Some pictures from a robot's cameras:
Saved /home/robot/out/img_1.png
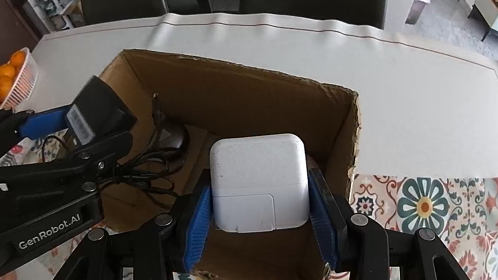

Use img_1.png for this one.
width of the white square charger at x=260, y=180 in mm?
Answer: I'd estimate 42 millimetres.
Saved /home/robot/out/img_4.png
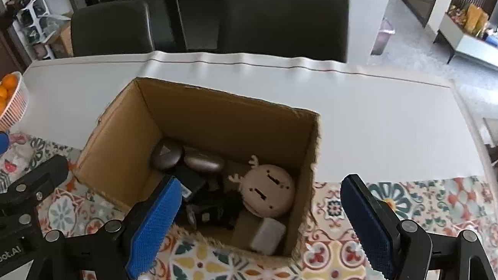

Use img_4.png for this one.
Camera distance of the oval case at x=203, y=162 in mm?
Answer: The camera is 322 millimetres from the oval case at x=203, y=162.
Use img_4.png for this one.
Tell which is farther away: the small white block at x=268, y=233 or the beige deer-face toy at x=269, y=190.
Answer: The beige deer-face toy is further.
